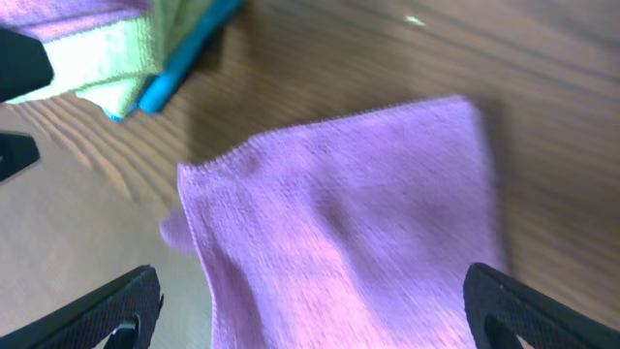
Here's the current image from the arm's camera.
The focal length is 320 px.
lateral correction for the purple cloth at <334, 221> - right
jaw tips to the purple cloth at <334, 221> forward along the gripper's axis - 6 centimetres
